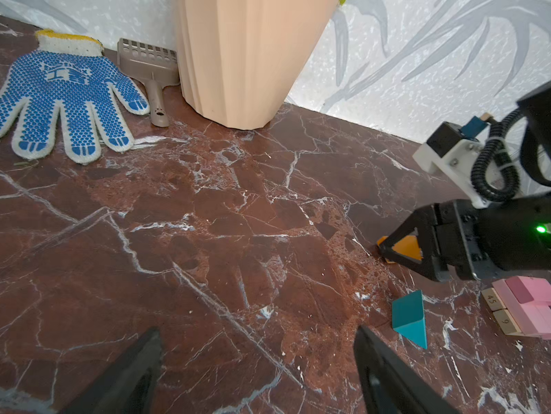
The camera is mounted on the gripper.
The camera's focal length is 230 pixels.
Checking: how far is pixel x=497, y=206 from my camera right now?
approx. 21.6 centimeters

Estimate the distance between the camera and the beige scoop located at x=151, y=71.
approx. 31.8 centimeters

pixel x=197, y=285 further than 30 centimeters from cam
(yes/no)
no

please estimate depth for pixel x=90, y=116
approx. 24.7 centimeters

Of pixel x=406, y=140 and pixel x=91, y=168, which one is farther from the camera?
pixel x=406, y=140

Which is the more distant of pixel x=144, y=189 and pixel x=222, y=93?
pixel x=222, y=93

